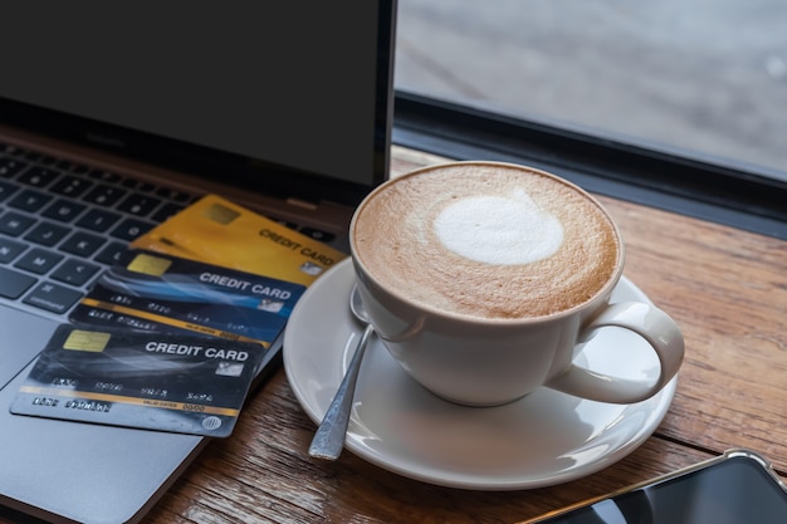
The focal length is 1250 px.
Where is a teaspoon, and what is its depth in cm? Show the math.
Location: (343, 395)
Opposite edges: (326, 459), (357, 289)
Apparent size = √((357 - 326)² + (459 - 289)²) = 173 px
True size ≈ 6.0 cm
Distance = focal length · true size / apparent size = 1250 · 6.0 / 173 = 43.4 cm
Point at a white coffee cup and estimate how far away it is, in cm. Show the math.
Location: (499, 283)
Opposite edges: (353, 218), (680, 363)
Apparent size = √((680 - 353)² + (363 - 218)²) = 358 px
True size ≈ 12.5 cm
Distance = focal length · true size / apparent size = 1250 · 12.5 / 358 = 43.6 cm
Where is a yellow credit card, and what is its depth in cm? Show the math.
Location: (239, 243)
Opposite edges: (138, 238), (340, 260)
Apparent size = √((340 - 138)² + (260 - 238)²) = 203 px
True size ≈ 8.6 cm
Distance = focal length · true size / apparent size = 1250 · 8.6 / 203 = 53.0 cm
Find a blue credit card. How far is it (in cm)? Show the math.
Location: (187, 298)
Opposite edges: (89, 293), (293, 305)
Apparent size = √((293 - 89)² + (305 - 293)²) = 204 px
True size ≈ 8.2 cm
Distance = focal length · true size / apparent size = 1250 · 8.2 / 204 = 50.2 cm
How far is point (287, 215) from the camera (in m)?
0.55
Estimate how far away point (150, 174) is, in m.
0.58
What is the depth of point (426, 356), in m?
0.43
